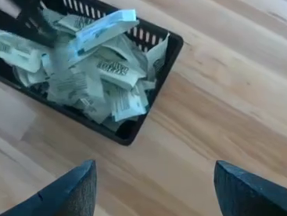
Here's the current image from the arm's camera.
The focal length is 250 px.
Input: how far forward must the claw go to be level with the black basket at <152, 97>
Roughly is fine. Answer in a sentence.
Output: For the fingertips to be even with the black basket at <152, 97>, the arm must advance 13 cm.
